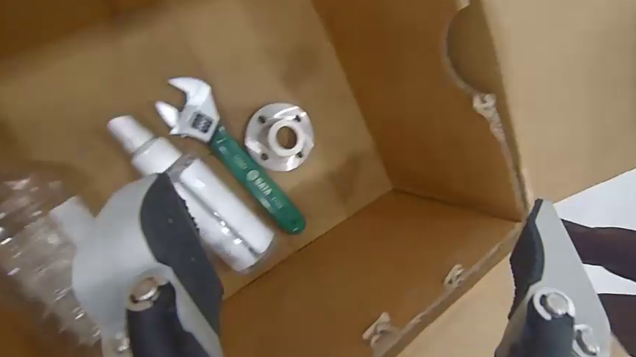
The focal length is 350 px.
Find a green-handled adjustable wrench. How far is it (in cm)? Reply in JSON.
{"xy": [199, 119], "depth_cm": 20.9}
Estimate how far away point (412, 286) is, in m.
0.19
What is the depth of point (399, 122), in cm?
23.5
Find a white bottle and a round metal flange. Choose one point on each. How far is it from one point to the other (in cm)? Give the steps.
White bottle: at (228, 226), depth ≈ 22.3 cm
Round metal flange: at (277, 119), depth ≈ 23.0 cm
Gap across the image ≈ 7.6 cm
Depth gap = 23.0 - 22.3 = 0.7 cm
Straight-line distance = sqrt(gap across the image^2 + depth gap^2) = sqrt(7.6^2 + 0.7^2) = 7.6 cm
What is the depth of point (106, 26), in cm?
18.3
